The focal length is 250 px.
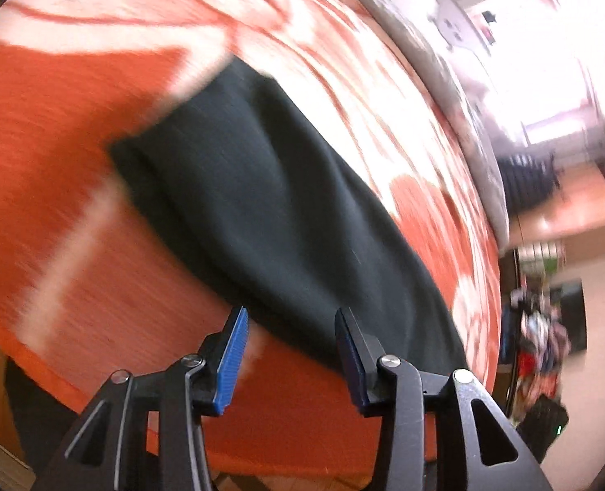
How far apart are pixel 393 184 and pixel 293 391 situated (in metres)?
0.33

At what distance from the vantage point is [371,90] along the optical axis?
42.4 cm

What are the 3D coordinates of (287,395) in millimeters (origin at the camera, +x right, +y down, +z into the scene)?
(-11, 126, 187)

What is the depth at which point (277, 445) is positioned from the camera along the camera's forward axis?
0.556 feet

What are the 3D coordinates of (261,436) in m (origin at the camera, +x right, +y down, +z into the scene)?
(-0.032, 0.157, 0.163)

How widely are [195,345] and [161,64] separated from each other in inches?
9.43

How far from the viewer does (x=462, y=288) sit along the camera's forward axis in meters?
0.55

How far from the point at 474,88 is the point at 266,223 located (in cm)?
173.1

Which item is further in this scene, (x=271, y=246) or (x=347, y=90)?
(x=347, y=90)

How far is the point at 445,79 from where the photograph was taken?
27.95 inches

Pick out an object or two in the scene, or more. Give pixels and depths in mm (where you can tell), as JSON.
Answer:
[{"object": "big bed", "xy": [51, 157]}, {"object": "pants", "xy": [264, 202], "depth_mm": 182}]

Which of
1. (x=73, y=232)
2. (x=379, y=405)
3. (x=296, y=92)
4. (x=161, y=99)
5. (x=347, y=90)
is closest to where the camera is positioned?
(x=379, y=405)

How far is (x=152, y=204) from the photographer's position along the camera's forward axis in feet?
0.48

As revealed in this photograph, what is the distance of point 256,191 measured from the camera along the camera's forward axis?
0.18 m

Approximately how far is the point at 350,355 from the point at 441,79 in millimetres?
1056

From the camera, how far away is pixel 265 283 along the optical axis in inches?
6.73

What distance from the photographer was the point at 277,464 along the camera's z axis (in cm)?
16.4
